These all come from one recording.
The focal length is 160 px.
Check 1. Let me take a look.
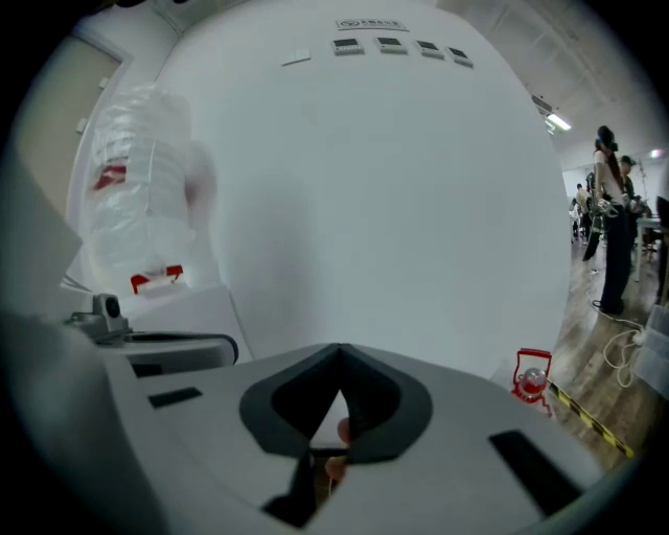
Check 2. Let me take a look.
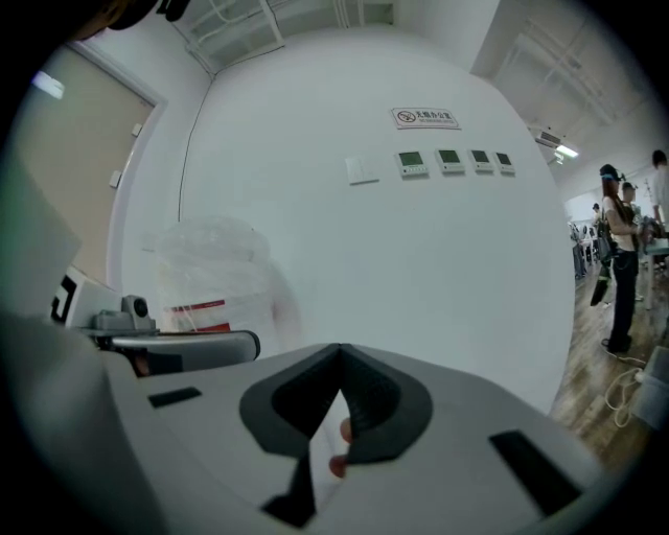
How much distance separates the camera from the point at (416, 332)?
around 38.7 cm

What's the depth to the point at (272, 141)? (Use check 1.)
around 28.8 cm

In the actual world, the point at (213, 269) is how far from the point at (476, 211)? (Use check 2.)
around 66.9 cm

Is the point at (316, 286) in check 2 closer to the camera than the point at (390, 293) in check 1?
no

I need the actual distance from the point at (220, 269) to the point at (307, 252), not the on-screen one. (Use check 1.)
around 23.0 cm

